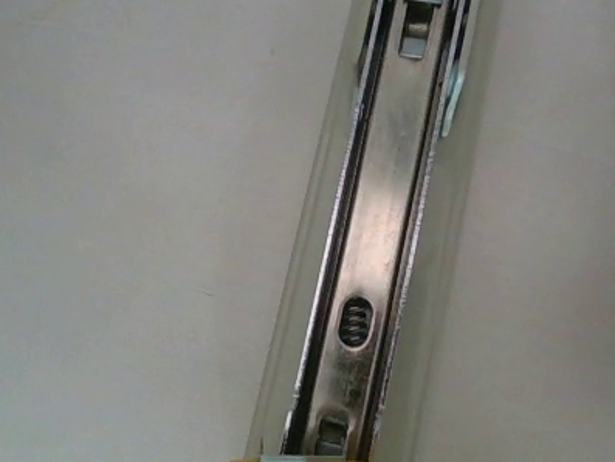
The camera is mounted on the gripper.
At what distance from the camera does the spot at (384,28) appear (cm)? 11.7
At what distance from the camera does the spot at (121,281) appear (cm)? 14.4
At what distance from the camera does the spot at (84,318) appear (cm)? 14.4
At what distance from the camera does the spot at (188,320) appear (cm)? 14.0
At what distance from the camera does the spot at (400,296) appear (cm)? 10.8
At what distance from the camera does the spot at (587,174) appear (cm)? 13.4
